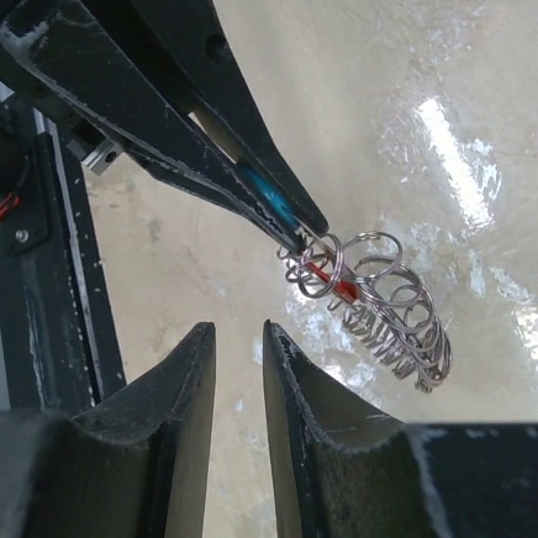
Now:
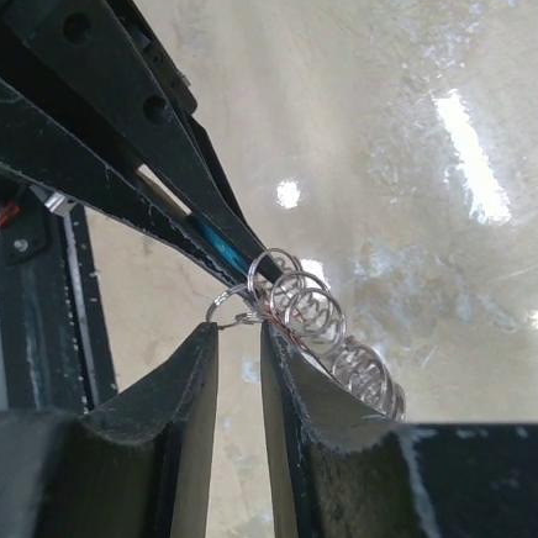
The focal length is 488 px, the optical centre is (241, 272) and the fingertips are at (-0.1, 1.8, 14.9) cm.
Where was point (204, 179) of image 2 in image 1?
[258, 123]
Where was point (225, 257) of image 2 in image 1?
[273, 205]
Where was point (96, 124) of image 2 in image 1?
[161, 61]
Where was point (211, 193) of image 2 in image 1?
[264, 137]
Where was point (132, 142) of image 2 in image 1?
[192, 80]
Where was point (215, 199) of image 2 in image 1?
[267, 143]
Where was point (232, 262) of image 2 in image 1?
[280, 210]
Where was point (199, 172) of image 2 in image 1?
[253, 115]
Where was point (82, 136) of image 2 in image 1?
[144, 71]
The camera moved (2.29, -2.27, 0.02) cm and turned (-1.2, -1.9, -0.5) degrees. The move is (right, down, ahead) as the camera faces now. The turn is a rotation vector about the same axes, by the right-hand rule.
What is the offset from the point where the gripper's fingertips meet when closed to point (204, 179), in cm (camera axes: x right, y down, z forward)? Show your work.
Match in image 1: (258, 123)
Lens distortion: small
With the camera's turn undone = (258, 123) rotated by (1.2, 1.9, 0.5) degrees = (276, 112)
Parallax in x = 276 - 204 = 72 px
Pixels from centre = 276 - 241 = 35 px
Depth = (focal length * move right - pixels from centre * move ahead) / parallax = (488 * 2.29 - 35 * 0.02) / 72 = (1117.52 - 0.7) / 72 = 1116.82 / 72 = 15.5 cm
Right of the camera = (x - centre x) * depth / focal length = (204 - 241) * 15.5 / 488 = -1.2 cm
Down from the camera = (y - centre y) * depth / focal length = (179 - 272) * 15.5 / 488 = -3.0 cm
Offset = (right, down, depth) - fingertips = (-1.2, -3.0, 15.5) - (-0.1, 1.8, 14.9) = (-1.1, -4.8, 0.6) cm
Between the fingers? no
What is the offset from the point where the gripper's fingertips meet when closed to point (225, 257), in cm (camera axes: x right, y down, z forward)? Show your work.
Match in image 1: (273, 205)
Lens distortion: small
With the camera's turn undone = (273, 205) rotated by (1.2, 1.9, 0.5) degrees = (290, 195)
Parallax in x = 290 - 225 = 65 px
Pixels from centre = 290 - 241 = 49 px
Depth = (focal length * move right - pixels from centre * move ahead) / parallax = (488 * 2.29 - 49 * 0.02) / 65 = (1117.52 - 0.98) / 65 = 1116.54 / 65 = 17.2 cm
Right of the camera = (x - centre x) * depth / focal length = (225 - 241) * 17.2 / 488 = -0.6 cm
Down from the camera = (y - centre y) * depth / focal length = (257 - 272) * 17.2 / 488 = -0.5 cm
Offset = (right, down, depth) - fingertips = (-0.6, -0.5, 17.2) - (-0.1, 1.8, 14.9) = (-0.5, -2.3, 2.3) cm
Between the fingers? no
